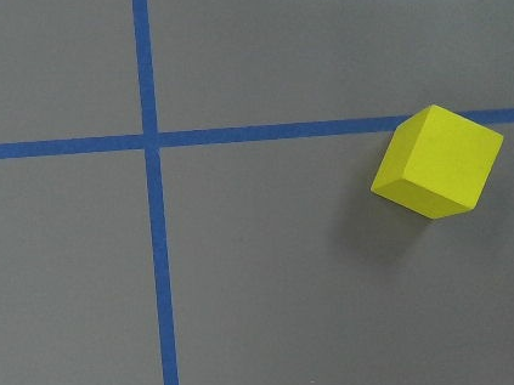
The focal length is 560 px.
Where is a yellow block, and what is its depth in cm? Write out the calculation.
Location: (440, 157)
Opposite edges: (416, 210), (459, 115)
Apparent size = √((459 - 416)² + (210 - 115)²) = 104 px
Real size ≈ 6.4 cm
Distance from the camera = focal length × real size / apparent size = 560 × 6.4 / 104 = 34.5 cm
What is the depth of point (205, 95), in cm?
38.1
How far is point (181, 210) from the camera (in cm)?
38.1
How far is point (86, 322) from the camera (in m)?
0.379
